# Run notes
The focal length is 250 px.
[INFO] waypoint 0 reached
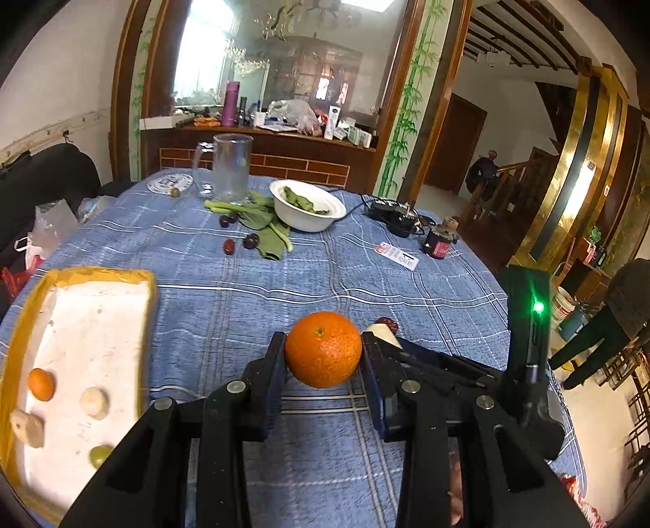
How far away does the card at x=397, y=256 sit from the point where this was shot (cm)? About 47.2 centimeters
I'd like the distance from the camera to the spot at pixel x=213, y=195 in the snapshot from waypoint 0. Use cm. About 47.4 centimeters
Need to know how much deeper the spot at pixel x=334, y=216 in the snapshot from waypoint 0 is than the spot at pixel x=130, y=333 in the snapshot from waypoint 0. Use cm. About 21.4 centimeters
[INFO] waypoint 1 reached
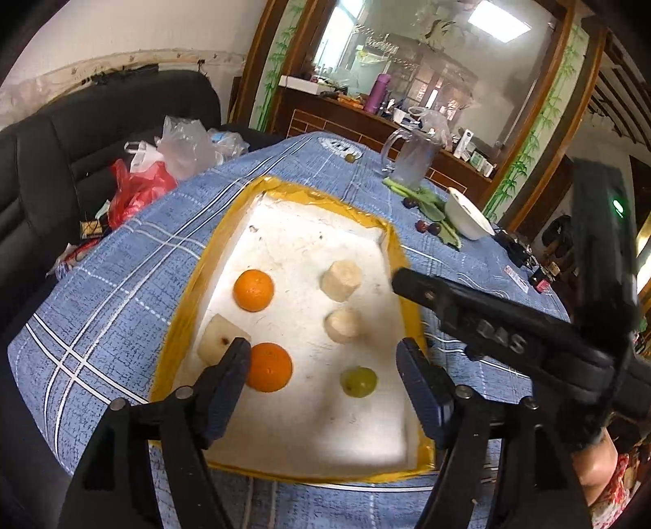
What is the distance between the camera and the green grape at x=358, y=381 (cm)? About 17.3 centimeters
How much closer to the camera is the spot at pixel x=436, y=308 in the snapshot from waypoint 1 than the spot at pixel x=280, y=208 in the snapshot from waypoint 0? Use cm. 30.3 centimeters
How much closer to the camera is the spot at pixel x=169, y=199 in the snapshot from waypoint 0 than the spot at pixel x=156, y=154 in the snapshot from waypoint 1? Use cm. 8.9 centimeters
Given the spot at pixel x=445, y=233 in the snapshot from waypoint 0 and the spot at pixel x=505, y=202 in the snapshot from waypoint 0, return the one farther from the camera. The spot at pixel x=505, y=202 in the snapshot from waypoint 0
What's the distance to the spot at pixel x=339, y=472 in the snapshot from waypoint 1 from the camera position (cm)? About 13.0 centimeters
